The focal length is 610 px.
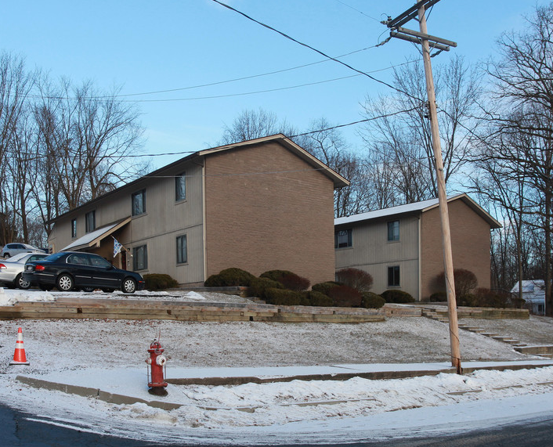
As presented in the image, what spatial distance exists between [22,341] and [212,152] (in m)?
17.2

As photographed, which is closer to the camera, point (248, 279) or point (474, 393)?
point (474, 393)

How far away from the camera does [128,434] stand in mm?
7527

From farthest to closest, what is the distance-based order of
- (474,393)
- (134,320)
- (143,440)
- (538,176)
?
1. (538,176)
2. (134,320)
3. (474,393)
4. (143,440)

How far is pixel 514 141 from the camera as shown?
1210 inches

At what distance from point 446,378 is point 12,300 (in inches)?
434

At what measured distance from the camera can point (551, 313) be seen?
49.6 meters

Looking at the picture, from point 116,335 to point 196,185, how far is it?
1347 centimetres

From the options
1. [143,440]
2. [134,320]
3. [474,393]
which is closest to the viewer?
[143,440]

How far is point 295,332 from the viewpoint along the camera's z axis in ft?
61.7

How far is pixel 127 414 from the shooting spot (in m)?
8.63

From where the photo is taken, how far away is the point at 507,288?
64.6 meters

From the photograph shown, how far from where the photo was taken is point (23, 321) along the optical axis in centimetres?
1509

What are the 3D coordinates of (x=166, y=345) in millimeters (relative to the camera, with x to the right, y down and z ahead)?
(-2697, 2991, 14899)

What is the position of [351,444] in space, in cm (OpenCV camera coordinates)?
(94, 279, 776)

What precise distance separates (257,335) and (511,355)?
9.79 meters

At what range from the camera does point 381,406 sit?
10884 mm

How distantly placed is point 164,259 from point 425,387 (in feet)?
65.8

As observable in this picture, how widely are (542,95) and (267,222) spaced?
48.8 feet

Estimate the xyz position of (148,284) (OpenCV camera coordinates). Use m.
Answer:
(-5.84, 2.78, 27.68)

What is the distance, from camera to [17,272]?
885 inches

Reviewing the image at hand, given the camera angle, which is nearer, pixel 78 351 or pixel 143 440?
pixel 143 440
